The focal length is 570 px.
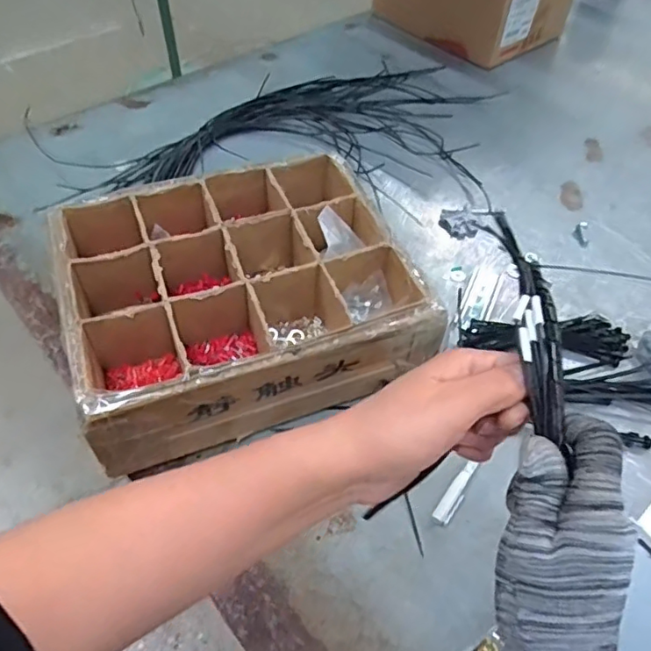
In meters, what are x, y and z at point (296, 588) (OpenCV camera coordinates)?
(-0.023, 0.215, 0.466)

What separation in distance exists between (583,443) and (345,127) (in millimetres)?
698

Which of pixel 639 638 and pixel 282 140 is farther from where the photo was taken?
pixel 282 140

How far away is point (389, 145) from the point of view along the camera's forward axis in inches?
33.41

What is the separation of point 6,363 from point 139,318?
3.141 ft

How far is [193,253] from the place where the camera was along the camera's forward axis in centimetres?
60.1

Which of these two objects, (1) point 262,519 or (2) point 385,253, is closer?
(1) point 262,519

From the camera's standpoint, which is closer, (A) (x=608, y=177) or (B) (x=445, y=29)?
(A) (x=608, y=177)

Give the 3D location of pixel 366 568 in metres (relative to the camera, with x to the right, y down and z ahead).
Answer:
(0.034, 0.203, 0.478)

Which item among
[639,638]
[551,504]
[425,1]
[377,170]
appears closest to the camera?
[551,504]

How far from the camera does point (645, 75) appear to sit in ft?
3.393

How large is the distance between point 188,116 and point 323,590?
0.732 m

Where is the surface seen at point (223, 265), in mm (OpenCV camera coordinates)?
(-113, -66, 630)

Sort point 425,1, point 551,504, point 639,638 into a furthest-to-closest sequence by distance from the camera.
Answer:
point 425,1, point 639,638, point 551,504

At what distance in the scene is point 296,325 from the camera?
1.965 feet

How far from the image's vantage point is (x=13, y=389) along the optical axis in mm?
1277

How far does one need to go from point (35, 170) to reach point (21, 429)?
2.268 ft

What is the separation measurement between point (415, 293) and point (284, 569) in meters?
0.271

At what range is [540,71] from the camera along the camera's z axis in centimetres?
101.9

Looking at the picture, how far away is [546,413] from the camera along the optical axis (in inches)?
11.82

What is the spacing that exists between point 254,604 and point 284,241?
1.187 feet

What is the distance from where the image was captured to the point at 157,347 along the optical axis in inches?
21.91

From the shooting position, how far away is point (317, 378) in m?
0.529
